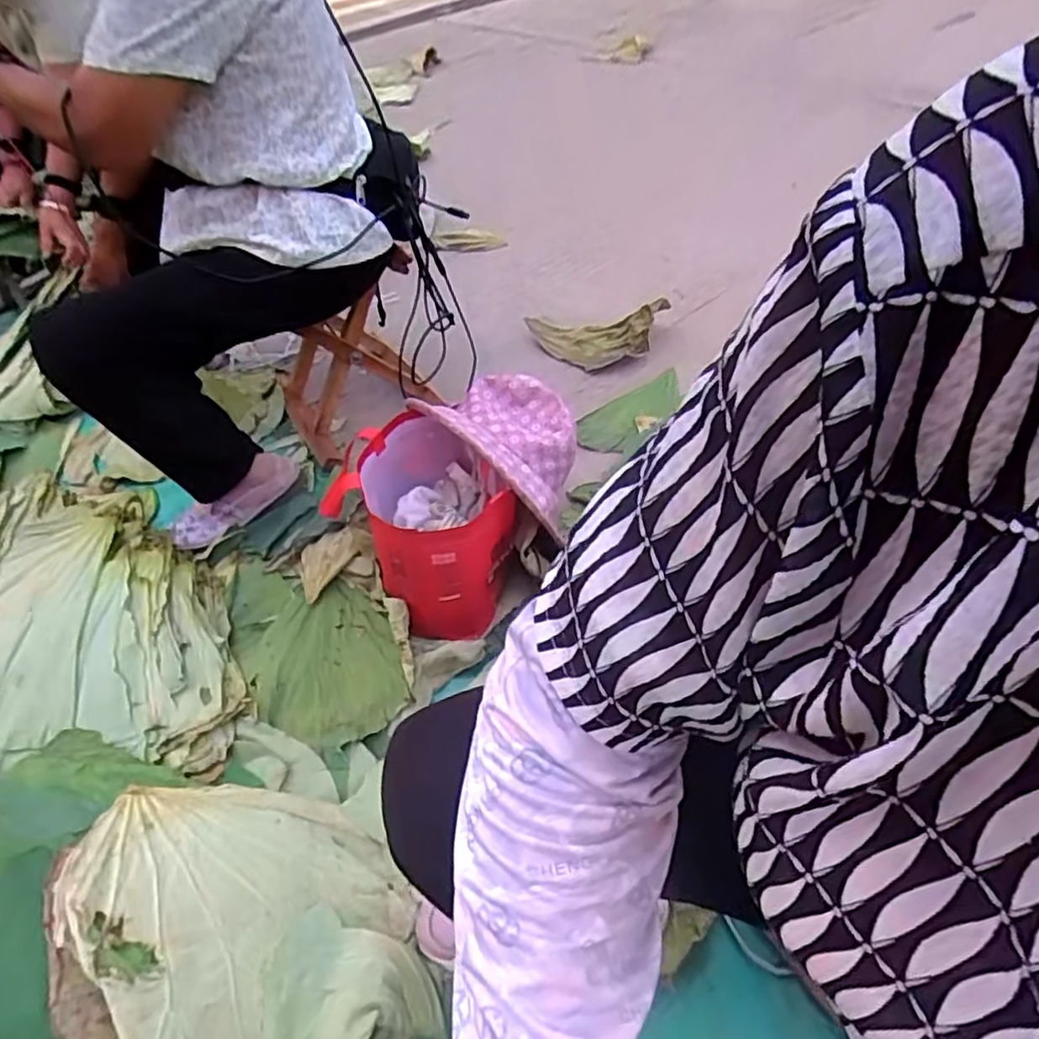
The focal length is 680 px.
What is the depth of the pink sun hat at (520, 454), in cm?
90.6
